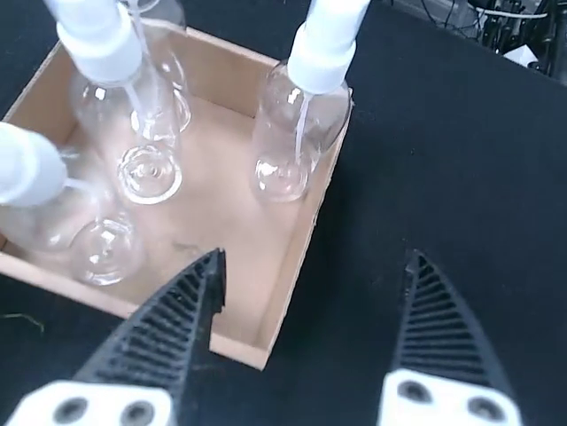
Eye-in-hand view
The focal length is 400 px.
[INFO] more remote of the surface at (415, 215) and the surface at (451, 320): the surface at (415, 215)
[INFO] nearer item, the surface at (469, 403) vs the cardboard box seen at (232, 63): the surface at (469, 403)
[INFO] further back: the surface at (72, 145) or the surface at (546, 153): the surface at (546, 153)
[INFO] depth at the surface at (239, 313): 0.225 metres
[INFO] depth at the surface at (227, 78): 0.241 metres
